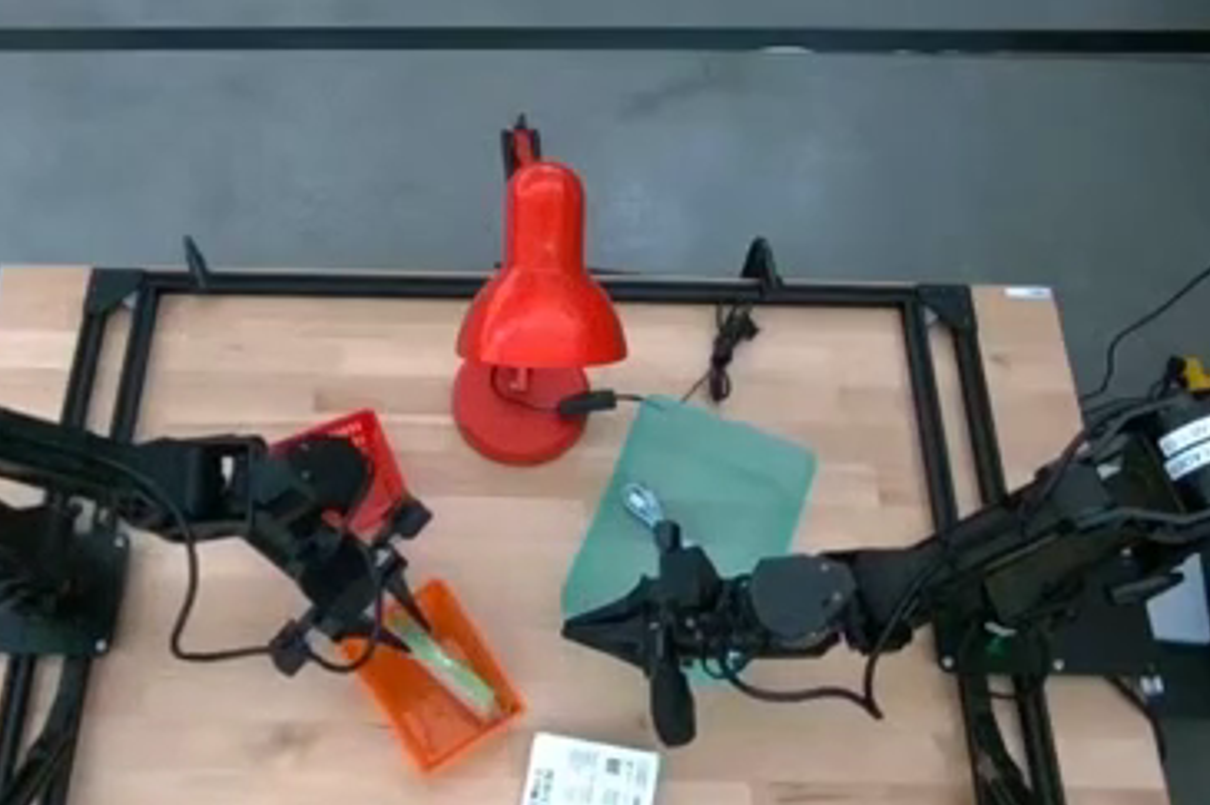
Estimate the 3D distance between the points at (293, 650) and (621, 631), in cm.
27.1
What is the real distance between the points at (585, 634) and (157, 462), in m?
0.367
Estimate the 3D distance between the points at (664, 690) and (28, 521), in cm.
55.3
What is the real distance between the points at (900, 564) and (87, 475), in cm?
60.6
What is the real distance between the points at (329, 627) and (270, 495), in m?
0.138
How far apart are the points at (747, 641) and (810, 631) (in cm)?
8.6
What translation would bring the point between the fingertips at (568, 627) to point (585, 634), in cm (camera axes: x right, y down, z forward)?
1.3, 0.4, -1.3
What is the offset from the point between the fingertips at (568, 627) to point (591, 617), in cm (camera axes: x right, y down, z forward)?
1.9, -1.0, -0.8
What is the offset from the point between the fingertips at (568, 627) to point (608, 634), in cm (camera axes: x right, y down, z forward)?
3.1, 0.2, -2.4
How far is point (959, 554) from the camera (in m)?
0.763
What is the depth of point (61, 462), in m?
0.748
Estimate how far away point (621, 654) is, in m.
0.877
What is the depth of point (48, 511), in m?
0.915
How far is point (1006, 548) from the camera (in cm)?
73.3
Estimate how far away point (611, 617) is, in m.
0.877
